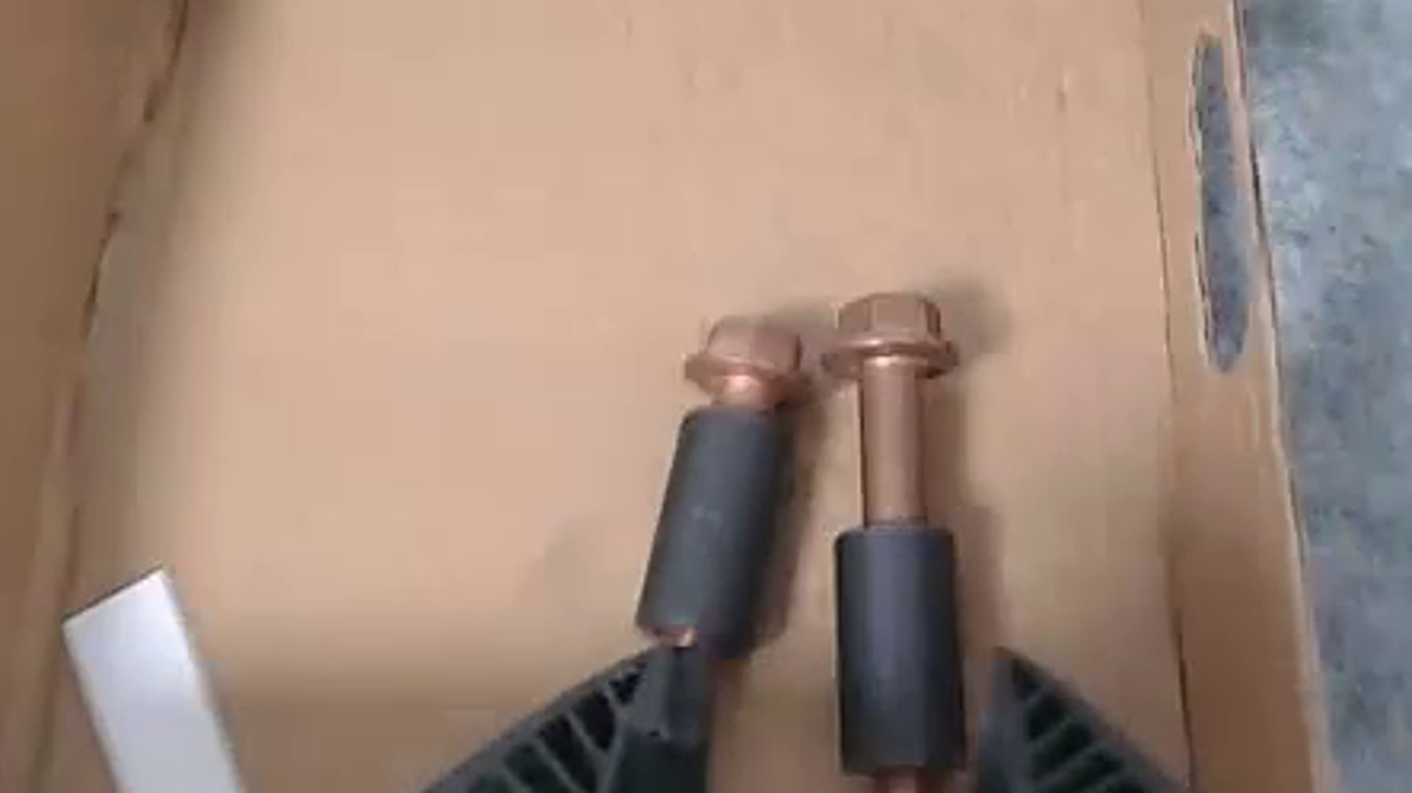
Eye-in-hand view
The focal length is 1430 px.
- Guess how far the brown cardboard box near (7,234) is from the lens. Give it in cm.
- 23.3 cm
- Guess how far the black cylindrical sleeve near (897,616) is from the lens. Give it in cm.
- 20.3 cm
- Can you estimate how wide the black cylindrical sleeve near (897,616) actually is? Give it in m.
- 0.018 m
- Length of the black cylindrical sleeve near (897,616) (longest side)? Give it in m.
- 0.035 m
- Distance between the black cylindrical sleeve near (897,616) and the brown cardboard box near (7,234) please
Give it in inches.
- 6.2 in
